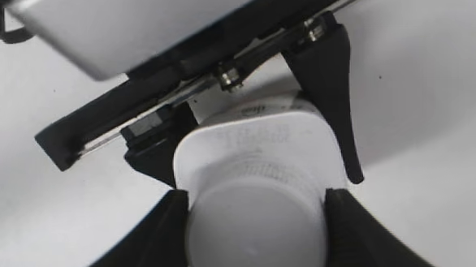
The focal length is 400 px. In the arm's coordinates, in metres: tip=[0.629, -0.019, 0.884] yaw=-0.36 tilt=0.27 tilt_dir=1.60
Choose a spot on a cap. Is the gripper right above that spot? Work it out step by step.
Cap: pixel (256, 247)
Spot straight below the gripper: (257, 219)
Error right in the image ≈ 0.001 m
Error up in the image ≈ 0.001 m
Image right, in the arm's axes = (cos(yaw), sin(yaw)) = (cos(-0.36), sin(-0.36)) = (0.936, -0.352)
Image up, in the arm's axes = (-sin(yaw), cos(yaw)) = (0.352, 0.936)
Move = error right × image right + error up × image up = 0.001 × (0.936, -0.352) + 0.001 × (0.352, 0.936) = (0.001, 0.001) m
New position = tip + move = (0.629, -0.019) + (0.001, 0.001) = (0.630, -0.018) m
Distance to move = √(0.001² + 0.001²) = 0.001 m
Lined up (within 0.02 m)? 0.001 < 0.02, so yes
